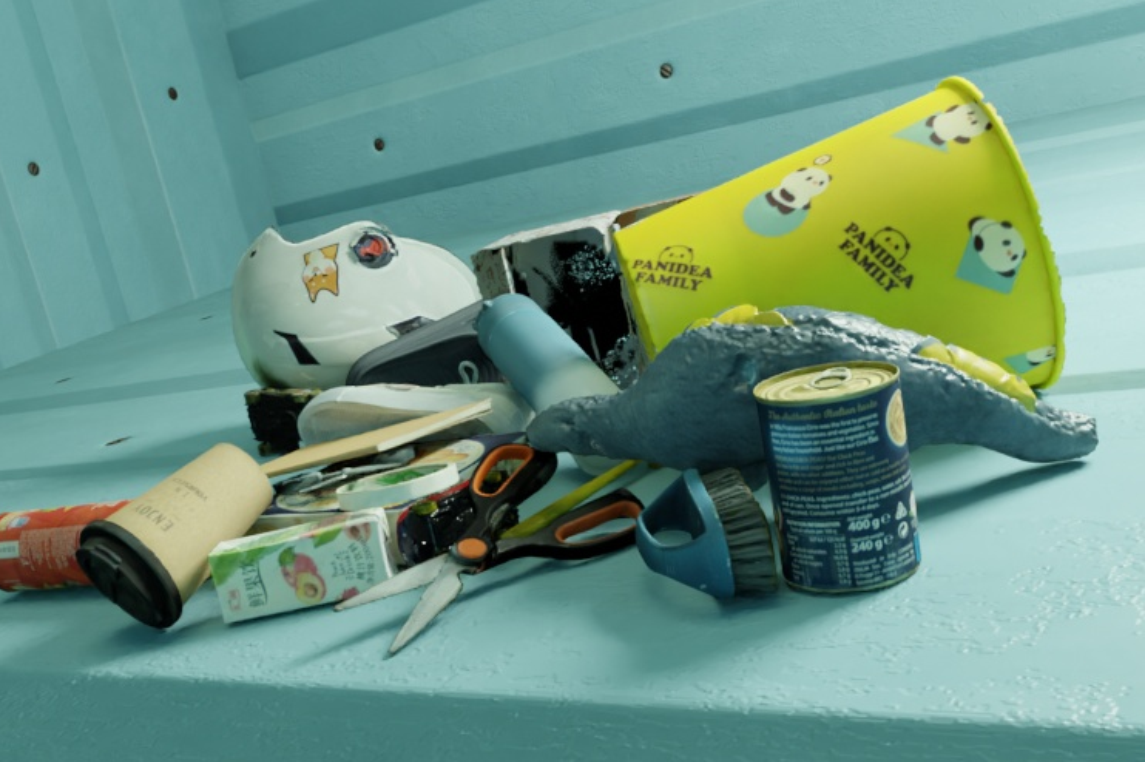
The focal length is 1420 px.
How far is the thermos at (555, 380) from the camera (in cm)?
115.2
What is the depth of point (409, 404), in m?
1.220
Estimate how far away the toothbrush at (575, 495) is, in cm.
102.7
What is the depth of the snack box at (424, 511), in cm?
109.9
